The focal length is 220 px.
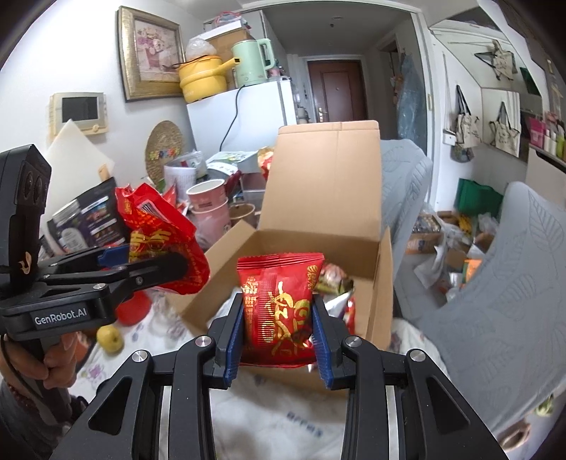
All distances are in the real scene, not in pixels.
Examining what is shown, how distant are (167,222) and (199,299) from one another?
0.627 feet

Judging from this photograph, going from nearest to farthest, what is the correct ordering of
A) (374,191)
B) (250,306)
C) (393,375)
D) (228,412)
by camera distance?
(393,375) < (250,306) < (228,412) < (374,191)

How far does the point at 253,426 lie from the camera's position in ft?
0.64

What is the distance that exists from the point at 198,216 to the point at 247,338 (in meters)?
0.39

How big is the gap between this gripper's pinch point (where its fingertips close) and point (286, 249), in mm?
295

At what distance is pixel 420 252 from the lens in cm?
140.1

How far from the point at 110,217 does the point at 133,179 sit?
38.5 cm

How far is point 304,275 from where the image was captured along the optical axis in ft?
0.37

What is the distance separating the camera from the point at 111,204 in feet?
1.20

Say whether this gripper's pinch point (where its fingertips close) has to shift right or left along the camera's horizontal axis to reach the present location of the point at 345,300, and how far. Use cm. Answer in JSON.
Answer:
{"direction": "right", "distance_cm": 8.3}

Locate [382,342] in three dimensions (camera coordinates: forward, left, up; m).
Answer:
(0.161, -0.091, -0.089)

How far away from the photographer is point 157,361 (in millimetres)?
66

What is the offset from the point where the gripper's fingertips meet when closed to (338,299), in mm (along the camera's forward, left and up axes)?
(131, -74, -36)

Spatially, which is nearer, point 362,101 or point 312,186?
point 312,186

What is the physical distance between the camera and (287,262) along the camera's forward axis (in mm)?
125

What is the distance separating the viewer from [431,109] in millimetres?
1149

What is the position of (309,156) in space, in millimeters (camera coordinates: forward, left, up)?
(413, -61, 171)

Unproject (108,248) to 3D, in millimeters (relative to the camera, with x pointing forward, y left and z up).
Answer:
(149, 150, -7)

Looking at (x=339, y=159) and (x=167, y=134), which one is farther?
(x=167, y=134)

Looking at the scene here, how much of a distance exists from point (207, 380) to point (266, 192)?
399 mm

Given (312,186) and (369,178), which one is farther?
(312,186)

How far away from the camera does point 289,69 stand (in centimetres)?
260.3

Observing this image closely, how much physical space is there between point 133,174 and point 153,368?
0.84 meters

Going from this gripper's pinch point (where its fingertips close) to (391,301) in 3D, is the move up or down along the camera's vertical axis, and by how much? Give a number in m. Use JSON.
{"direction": "down", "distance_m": 0.021}

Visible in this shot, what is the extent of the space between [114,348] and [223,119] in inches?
37.77

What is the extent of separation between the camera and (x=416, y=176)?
382mm

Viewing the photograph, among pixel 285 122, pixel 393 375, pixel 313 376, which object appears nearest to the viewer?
pixel 393 375
